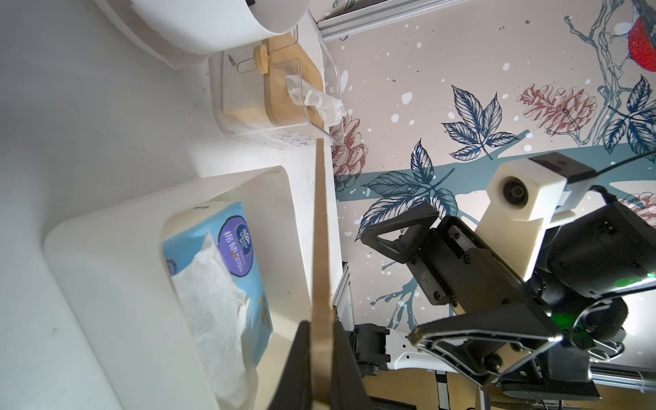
pixel (x=184, y=39) camera range (m): 0.175
pixel (x=477, y=250)–pixel (x=63, y=139) distance (m): 0.288
pixel (x=300, y=353)-to-pixel (x=477, y=250) depth gap (m): 0.105
pixel (x=63, y=139) range from camera (m): 0.138
